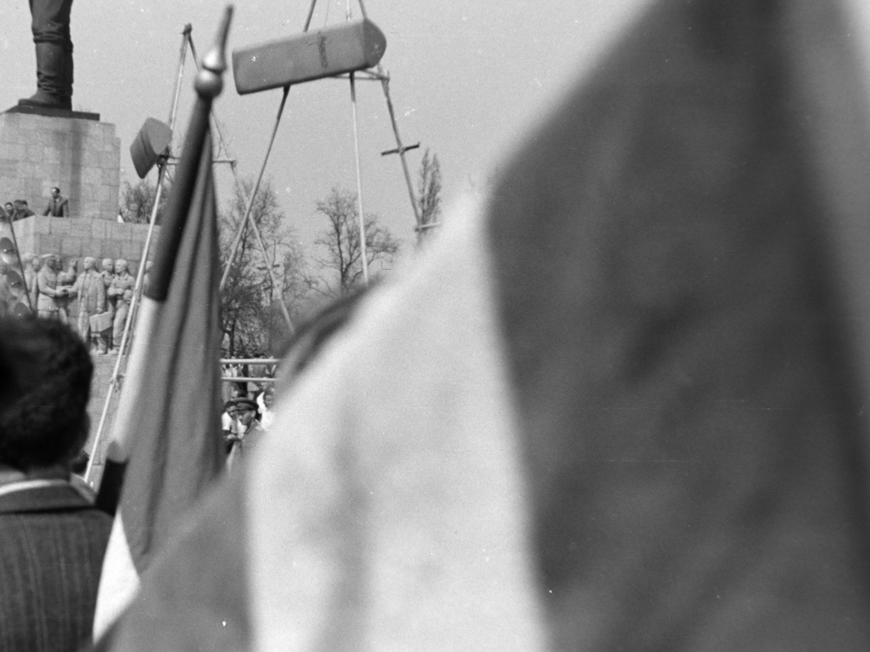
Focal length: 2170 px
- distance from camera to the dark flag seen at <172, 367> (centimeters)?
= 362
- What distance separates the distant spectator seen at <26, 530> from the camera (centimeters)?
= 343
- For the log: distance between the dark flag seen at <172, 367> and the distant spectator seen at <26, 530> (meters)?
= 0.38
